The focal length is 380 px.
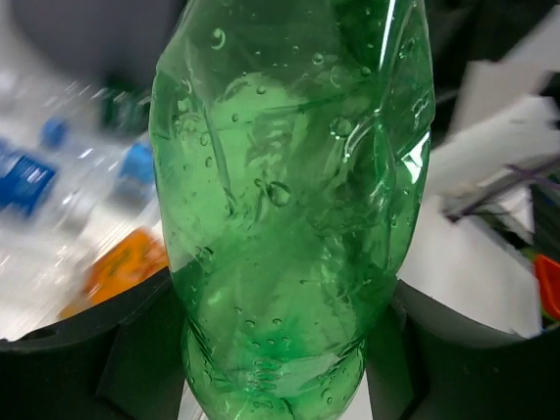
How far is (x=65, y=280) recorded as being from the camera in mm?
394

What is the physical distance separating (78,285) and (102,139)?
19.1 centimetres

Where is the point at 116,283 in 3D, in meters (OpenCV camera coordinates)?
(-0.157, 0.071, 0.368)

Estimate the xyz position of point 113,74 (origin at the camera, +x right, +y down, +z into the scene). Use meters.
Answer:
(-0.210, -0.170, 0.490)

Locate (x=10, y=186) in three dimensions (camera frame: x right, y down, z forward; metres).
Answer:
(-0.254, -0.022, 0.366)

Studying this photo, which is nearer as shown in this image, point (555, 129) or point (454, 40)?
point (454, 40)

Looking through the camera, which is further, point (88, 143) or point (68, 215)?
point (88, 143)

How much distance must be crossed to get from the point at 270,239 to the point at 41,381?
0.169 ft

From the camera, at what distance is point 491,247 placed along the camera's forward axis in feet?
2.863

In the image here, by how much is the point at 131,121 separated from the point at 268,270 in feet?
1.507

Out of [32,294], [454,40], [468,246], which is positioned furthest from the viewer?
[468,246]

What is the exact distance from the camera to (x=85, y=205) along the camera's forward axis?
441 millimetres

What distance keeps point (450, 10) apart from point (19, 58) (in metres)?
0.515

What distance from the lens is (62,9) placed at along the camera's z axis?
43.7 centimetres

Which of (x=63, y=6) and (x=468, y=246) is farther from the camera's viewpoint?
(x=468, y=246)

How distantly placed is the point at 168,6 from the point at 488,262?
0.792 metres

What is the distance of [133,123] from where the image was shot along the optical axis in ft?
1.600

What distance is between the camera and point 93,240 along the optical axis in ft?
1.403

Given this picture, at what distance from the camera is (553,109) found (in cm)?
41.4

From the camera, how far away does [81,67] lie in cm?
48.7

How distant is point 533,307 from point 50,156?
981 millimetres

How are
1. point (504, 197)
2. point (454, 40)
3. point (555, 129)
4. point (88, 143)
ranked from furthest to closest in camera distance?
point (504, 197)
point (88, 143)
point (555, 129)
point (454, 40)

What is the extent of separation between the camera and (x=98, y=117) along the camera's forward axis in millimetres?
477
